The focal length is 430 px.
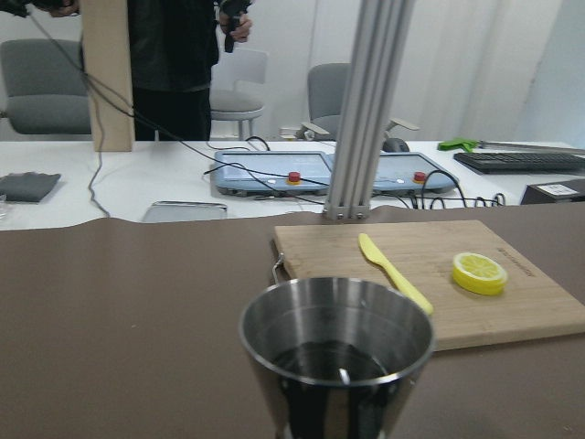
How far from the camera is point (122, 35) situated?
1017mm

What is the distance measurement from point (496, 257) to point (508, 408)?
25.0 centimetres

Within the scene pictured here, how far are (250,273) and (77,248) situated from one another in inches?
9.26

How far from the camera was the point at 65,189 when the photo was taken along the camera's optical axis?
0.954m

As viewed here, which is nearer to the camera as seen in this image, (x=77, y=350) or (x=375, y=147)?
(x=77, y=350)

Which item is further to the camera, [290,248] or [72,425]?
[290,248]

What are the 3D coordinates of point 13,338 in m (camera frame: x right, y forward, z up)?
(-0.273, 0.413, -0.114)

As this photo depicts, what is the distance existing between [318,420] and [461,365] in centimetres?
26.4

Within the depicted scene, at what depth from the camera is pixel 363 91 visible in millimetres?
566

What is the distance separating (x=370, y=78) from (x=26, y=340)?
494 millimetres

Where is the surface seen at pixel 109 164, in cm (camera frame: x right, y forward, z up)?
(-47.5, 109.8, 14.9)

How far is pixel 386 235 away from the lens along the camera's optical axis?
1.964ft

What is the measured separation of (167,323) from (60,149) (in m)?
0.948

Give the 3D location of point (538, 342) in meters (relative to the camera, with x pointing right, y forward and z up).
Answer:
(0.258, 0.445, -0.127)

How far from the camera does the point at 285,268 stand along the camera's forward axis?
525 millimetres

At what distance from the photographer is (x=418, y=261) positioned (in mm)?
542

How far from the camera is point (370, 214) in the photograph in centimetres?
68.3

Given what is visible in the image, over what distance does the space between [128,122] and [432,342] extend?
1.088 meters

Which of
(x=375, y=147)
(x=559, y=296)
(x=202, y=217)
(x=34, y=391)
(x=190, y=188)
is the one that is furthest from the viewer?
(x=190, y=188)

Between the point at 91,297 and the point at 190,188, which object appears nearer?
the point at 91,297

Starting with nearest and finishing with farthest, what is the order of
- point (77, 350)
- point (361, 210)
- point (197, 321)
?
point (77, 350)
point (197, 321)
point (361, 210)

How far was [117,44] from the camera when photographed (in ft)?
3.355

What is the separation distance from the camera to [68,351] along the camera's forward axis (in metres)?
0.404
